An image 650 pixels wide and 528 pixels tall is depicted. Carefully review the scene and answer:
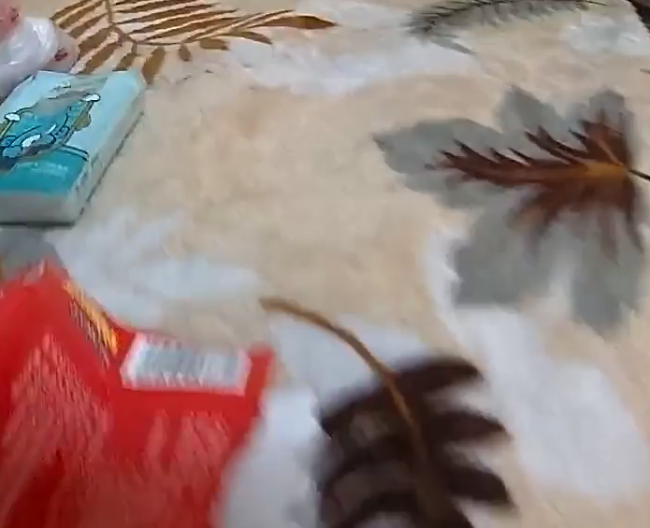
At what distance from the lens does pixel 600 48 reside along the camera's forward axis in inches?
13.00

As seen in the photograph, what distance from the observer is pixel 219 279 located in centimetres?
16.7

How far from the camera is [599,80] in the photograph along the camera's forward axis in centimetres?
29.4

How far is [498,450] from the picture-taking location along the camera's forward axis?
0.136 metres

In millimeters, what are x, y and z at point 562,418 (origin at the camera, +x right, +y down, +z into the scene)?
(67, 38, 145)

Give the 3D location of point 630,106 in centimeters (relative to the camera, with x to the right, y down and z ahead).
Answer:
(17.0, -9.4, 27.8)

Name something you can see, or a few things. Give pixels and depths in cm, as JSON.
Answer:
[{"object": "red carton", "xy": [79, 453], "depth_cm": 11.2}, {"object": "glossy teal tissue pack", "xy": [42, 146], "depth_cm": 17.9}]

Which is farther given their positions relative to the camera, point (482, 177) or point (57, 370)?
point (482, 177)

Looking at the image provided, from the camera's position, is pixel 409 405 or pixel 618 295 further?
pixel 618 295

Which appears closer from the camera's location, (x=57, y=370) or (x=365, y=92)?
(x=57, y=370)

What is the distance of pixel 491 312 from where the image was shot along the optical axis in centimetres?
16.9

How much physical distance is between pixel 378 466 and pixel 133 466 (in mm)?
58

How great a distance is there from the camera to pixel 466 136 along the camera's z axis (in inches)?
9.17

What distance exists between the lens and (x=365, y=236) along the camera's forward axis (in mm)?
185

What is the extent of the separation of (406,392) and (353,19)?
0.767 ft

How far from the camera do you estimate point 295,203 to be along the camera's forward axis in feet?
0.634

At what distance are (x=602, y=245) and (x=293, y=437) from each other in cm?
13.9

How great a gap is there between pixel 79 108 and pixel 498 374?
16.6 cm
